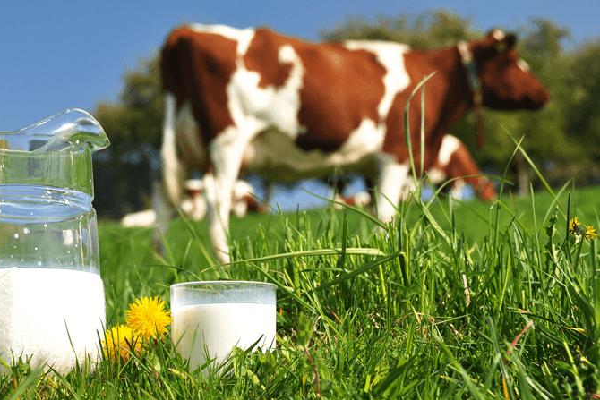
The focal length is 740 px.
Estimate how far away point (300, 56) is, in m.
3.989
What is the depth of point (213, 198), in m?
3.726
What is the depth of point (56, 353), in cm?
172.3
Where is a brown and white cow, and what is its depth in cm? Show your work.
Position in the image: (317, 108)
Opposite edges: (164, 127), (537, 81)
Span in pixels = √((537 − 164)² + (127 − 81)²) = 376 px
True span ≈ 205.0 cm
Distance = focal length × true span ÷ span in pixels = 740 × 205.0 ÷ 376 = 403.5 cm
